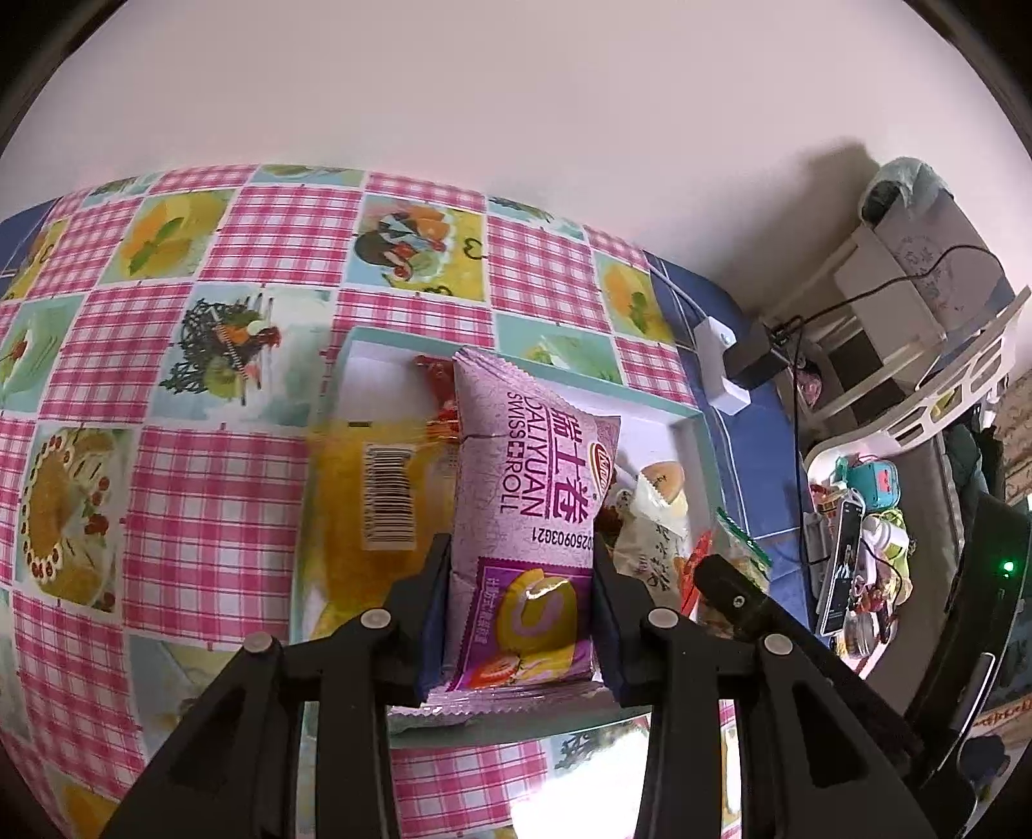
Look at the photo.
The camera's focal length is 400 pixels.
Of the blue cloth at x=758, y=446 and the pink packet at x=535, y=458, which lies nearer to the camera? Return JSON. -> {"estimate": "pink packet"}
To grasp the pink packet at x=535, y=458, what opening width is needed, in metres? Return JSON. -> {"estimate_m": 0.034}
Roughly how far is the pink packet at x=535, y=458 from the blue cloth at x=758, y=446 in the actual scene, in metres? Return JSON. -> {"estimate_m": 0.396}
